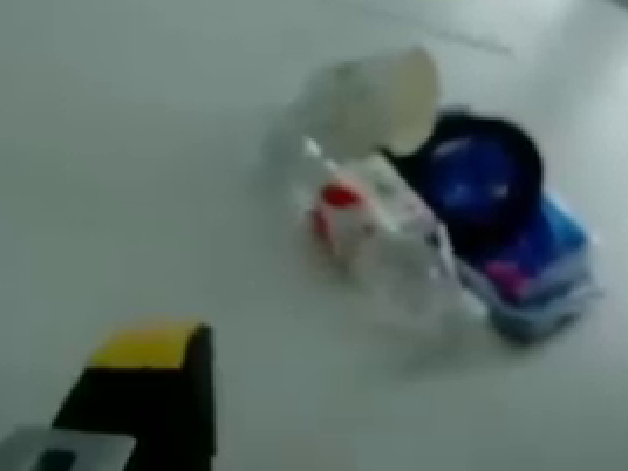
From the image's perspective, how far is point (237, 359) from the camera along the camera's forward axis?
0.809 feet

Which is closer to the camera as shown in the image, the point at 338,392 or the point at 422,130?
the point at 338,392

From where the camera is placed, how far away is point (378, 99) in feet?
1.01

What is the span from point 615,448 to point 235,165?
308 mm

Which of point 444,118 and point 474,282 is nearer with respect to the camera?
point 474,282

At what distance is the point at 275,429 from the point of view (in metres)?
0.23

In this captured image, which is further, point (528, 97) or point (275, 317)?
point (528, 97)

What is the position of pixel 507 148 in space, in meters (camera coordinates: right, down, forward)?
(0.138, -0.061, 0.333)

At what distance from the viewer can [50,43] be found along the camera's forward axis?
33.4 centimetres

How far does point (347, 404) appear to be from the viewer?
0.812 feet

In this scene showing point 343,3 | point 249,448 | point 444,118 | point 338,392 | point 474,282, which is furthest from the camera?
point 343,3

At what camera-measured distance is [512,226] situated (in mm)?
319

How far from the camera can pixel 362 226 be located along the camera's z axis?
10.62 inches

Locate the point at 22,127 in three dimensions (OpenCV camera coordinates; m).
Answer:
(-0.196, -0.055, 0.282)

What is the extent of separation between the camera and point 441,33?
22.32 inches

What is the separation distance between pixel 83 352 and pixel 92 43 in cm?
24.6

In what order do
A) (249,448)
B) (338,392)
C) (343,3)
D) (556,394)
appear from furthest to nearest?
(343,3) > (556,394) > (338,392) > (249,448)

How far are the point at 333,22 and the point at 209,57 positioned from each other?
0.556 ft

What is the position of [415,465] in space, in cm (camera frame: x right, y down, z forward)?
(4.4, 11.9, 23.3)

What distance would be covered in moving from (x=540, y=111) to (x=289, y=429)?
1.520ft

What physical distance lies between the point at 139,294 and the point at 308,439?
0.11 meters

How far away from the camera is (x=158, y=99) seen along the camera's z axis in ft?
1.11

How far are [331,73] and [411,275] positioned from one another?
0.473 ft
